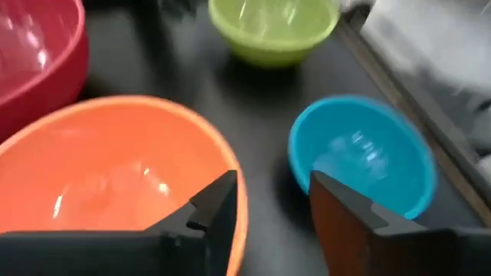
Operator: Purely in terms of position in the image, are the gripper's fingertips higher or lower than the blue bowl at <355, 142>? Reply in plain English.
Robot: In the image, the gripper's fingertips appear lower than the blue bowl at <355, 142>.
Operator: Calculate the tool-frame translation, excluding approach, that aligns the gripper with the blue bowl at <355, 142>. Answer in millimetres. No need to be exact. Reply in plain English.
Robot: To line the gripper up with the blue bowl at <355, 142> in its own frame, it should move 143 mm right and 71 mm down.
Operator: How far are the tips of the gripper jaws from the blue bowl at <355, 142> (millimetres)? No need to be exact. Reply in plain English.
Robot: 281 mm in a straight line.
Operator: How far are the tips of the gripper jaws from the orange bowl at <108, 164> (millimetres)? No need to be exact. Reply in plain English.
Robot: 269 mm in a straight line.
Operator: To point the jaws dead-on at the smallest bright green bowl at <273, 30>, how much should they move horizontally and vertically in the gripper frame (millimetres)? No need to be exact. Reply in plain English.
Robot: It's 42 mm right and 84 mm up.
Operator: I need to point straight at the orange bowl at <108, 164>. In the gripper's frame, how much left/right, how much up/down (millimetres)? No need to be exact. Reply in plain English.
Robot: Move the gripper 182 mm left and 82 mm down.
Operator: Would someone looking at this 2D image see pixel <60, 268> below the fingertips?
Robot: Yes.
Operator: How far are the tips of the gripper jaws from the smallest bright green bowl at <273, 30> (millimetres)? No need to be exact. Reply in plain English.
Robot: 440 mm in a straight line.
